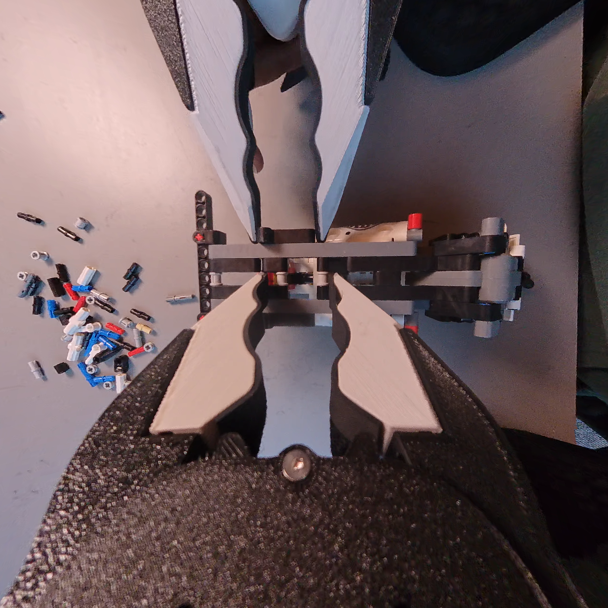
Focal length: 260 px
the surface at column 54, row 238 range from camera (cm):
21.7
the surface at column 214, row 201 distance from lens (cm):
21.0
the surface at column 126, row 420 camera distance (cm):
6.4
